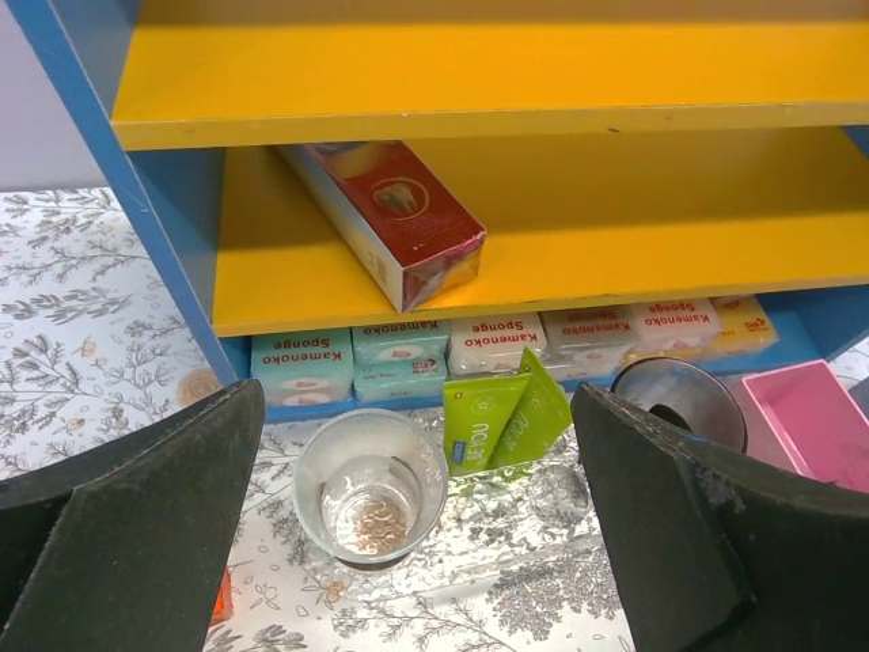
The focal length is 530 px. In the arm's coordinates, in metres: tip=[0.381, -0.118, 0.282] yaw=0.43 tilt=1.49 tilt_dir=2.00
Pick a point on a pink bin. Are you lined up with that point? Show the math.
Pink bin: pixel (807, 424)
Spot straight below the gripper: (390, 559)
Gap right in the image: about 0.321 m
Gap up in the image: about 0.110 m
Image right, in the arm's axes = (cos(yaw), sin(yaw)) = (cos(0.43), sin(0.43)) = (0.909, 0.417)
Image up, in the arm's axes = (-sin(yaw), cos(yaw)) = (-0.417, 0.909)
Move = gap right * image right + gap up * image up = 0.321 * (0.909, 0.417) + 0.110 * (-0.417, 0.909) = (0.246, 0.234) m
New position = tip + move = (0.381, -0.118) + (0.246, 0.234) = (0.627, 0.116) m
Distance to move = sqrt(0.246^2 + 0.234^2) = 0.340 m
Lined up (within 0.02 m)? 0.340 >= 0.02, so no
